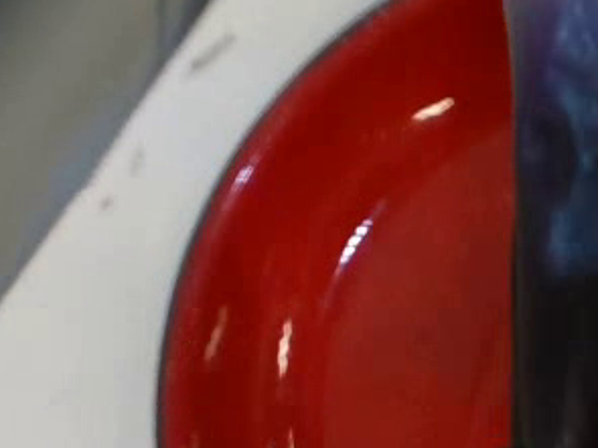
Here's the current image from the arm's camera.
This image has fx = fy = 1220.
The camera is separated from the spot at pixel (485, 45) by 35.2 centimeters.
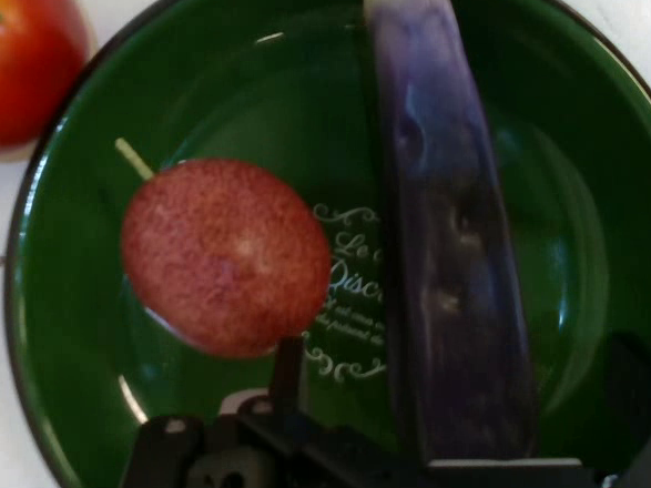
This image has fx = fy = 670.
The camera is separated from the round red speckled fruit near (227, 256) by 19.3 centimeters.
